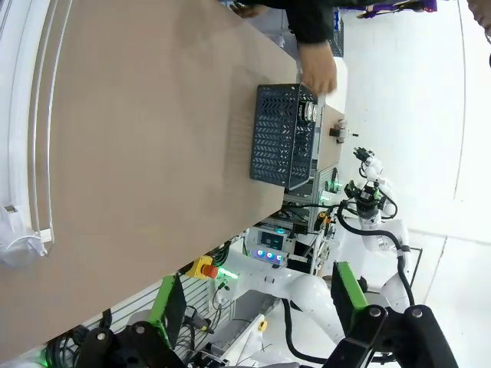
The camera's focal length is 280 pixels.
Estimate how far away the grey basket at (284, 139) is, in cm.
77.3
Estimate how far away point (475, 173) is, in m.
3.292
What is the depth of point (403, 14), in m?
3.442
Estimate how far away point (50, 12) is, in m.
0.218
